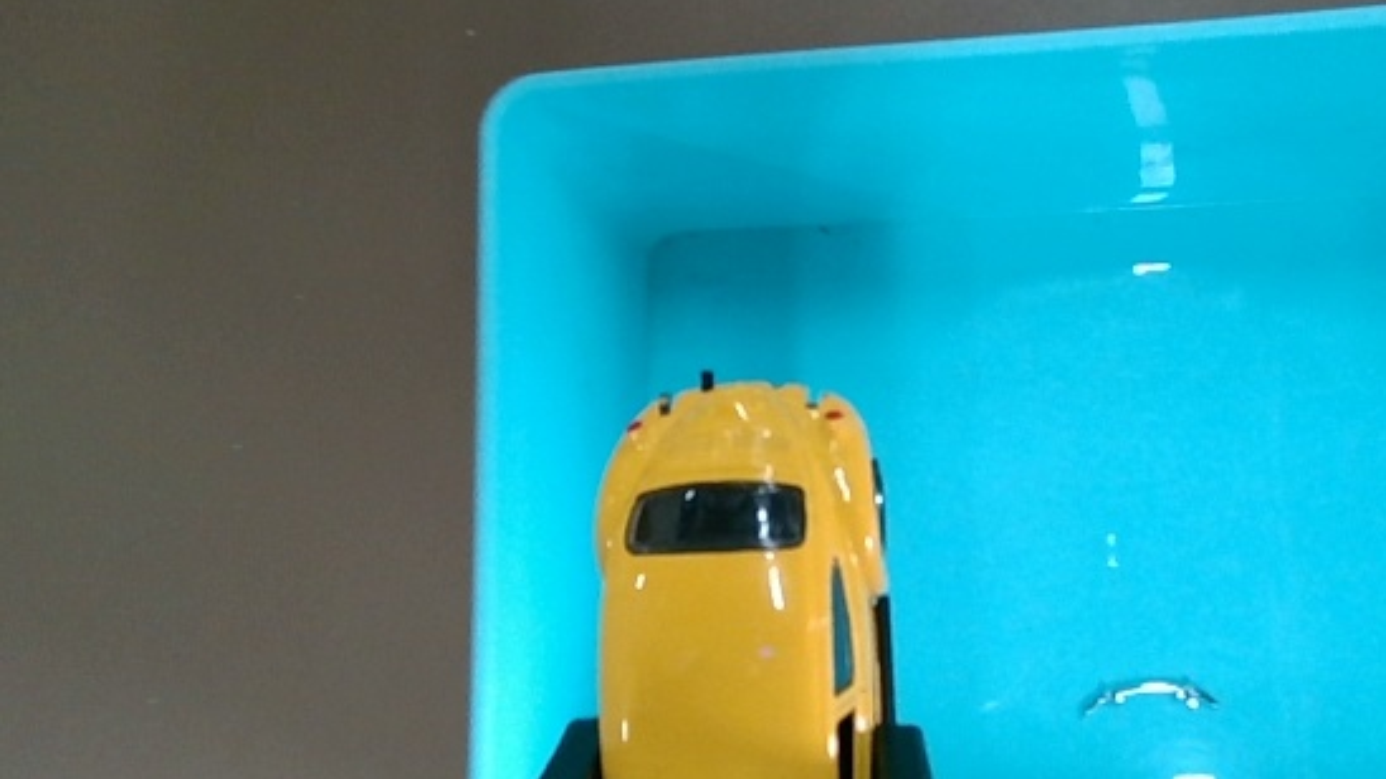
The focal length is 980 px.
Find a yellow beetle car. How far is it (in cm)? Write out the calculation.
Position in the image: (739, 514)
Endpoints: (600, 702), (883, 698)
Apparent size = √((883 - 600)² + (702 - 698)²) = 283 px
Actual size ≈ 4.3 cm
Depth = focal length × actual size / apparent size = 980 × 4.3 / 283 = 14.9 cm
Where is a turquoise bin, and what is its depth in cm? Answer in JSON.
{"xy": [1217, 325], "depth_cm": 30.7}
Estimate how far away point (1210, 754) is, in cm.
29.6
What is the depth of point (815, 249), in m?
0.328
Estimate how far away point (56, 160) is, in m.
0.380
